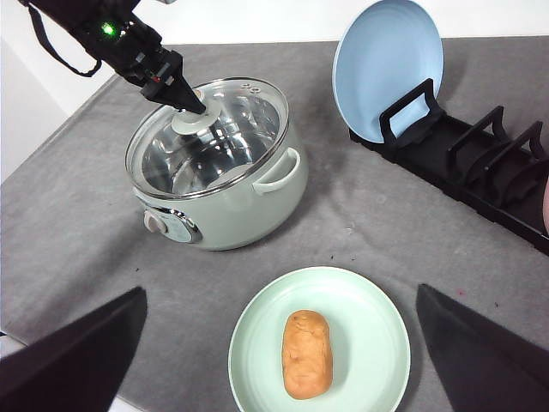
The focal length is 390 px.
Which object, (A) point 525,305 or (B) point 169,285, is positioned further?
(B) point 169,285

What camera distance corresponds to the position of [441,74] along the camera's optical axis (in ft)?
1.971

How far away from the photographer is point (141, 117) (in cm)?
87.8

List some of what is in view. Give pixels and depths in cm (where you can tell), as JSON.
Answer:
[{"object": "orange-brown potato", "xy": [308, 354], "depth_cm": 39.5}, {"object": "sage-green steamer", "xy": [232, 215], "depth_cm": 49.2}, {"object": "pale green plate", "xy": [369, 326], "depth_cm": 43.9}, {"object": "blue plate", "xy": [386, 69], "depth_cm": 58.3}, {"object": "black dish rack", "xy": [480, 164]}]

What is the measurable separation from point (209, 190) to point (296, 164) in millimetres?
110

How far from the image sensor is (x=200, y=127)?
506 mm

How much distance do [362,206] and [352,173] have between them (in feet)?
0.221

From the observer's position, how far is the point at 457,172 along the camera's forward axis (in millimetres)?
514

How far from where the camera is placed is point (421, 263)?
48.3cm

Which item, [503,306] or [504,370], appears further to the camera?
[503,306]

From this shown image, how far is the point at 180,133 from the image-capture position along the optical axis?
0.508 m

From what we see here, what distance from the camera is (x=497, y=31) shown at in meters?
0.716

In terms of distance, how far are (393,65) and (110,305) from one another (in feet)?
1.886

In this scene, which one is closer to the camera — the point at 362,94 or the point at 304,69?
the point at 362,94

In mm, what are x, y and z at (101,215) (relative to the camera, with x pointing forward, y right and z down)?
(699, -323, 18)

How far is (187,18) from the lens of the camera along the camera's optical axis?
39.23 inches

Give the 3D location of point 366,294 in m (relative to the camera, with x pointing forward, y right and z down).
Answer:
(0.458, 0.100, 0.106)

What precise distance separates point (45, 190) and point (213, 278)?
0.470 metres
